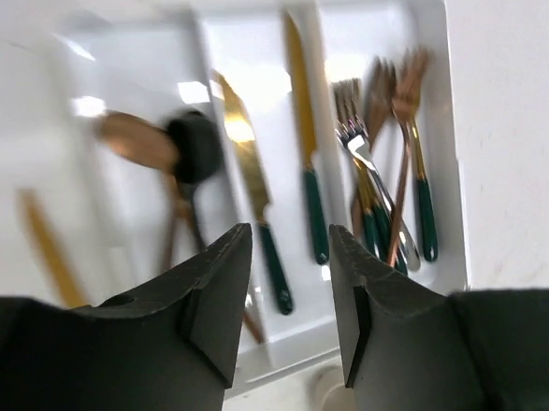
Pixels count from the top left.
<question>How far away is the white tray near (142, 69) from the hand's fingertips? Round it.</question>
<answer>Measured at the fingertips, my distance to the white tray near (142, 69) is 7in.</answer>
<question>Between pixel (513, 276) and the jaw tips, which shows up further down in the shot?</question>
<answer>In the shot, pixel (513, 276) appears further down.</answer>
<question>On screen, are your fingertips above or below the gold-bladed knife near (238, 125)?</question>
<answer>In the image, the fingertips are below the gold-bladed knife near (238, 125).</answer>
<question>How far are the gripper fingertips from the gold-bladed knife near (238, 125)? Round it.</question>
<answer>From the fingertips, the distance to the gold-bladed knife near (238, 125) comes to 6in.</answer>
